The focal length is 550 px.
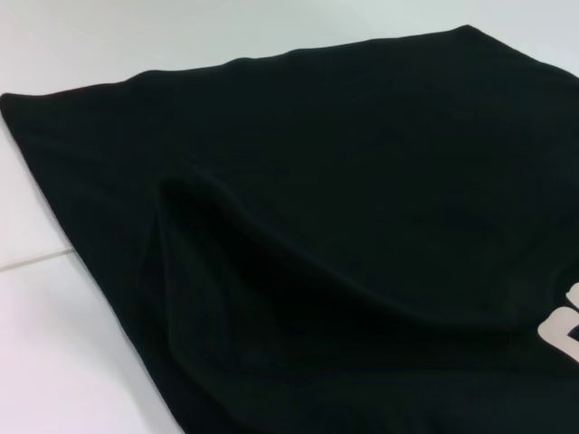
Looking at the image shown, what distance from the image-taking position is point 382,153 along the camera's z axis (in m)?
0.41

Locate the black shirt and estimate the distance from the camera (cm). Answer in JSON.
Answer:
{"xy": [361, 225], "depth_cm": 34.9}

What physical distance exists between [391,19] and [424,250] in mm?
417

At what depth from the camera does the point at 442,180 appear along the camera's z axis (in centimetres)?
39.3

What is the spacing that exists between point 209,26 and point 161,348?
0.42 metres

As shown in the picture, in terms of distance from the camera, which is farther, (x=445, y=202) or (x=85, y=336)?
(x=445, y=202)

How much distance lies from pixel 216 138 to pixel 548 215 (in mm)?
236

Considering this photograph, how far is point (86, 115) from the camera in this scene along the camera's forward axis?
40.6 centimetres

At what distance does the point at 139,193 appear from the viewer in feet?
1.12

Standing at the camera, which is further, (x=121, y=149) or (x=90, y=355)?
(x=121, y=149)

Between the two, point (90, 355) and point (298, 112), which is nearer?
point (90, 355)

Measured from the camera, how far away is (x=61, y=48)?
499mm

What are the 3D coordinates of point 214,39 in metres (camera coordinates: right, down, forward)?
(-0.069, -0.181, 0.556)

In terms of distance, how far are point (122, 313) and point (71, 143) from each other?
0.16 meters

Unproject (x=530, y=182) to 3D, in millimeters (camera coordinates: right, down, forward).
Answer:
(179, -27, 403)

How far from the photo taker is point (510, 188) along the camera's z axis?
394 millimetres

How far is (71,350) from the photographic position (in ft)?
0.82

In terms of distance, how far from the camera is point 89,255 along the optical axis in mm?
296
